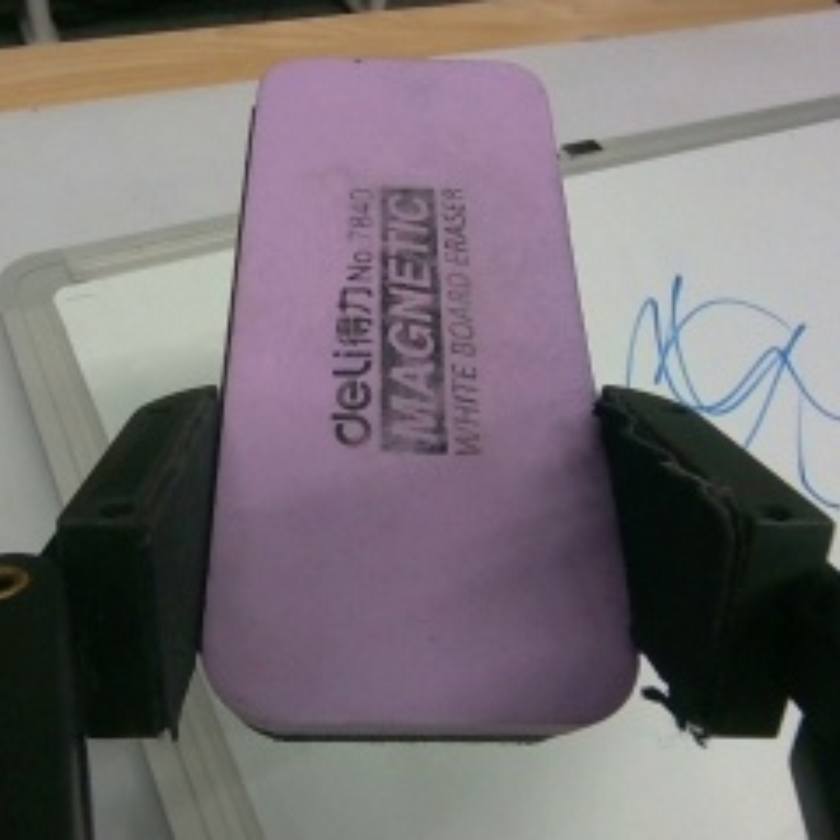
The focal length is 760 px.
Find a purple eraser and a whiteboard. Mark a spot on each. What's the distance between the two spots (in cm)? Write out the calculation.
Purple eraser: pixel (421, 603), depth ≈ 8.5 cm
Whiteboard: pixel (827, 288), depth ≈ 29.9 cm
Gap in the image plane ≈ 19.9 cm
Depth gap = 29.9 − 8.5 = 21.4 cm
Total distance = √(gap in the image plane² + depth gap²) = √(19.9² + 21.4²) = 29.2 cm
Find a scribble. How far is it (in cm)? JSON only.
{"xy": [771, 383], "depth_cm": 26.2}
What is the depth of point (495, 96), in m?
0.124
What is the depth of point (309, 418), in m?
0.094
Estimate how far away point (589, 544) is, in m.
0.089
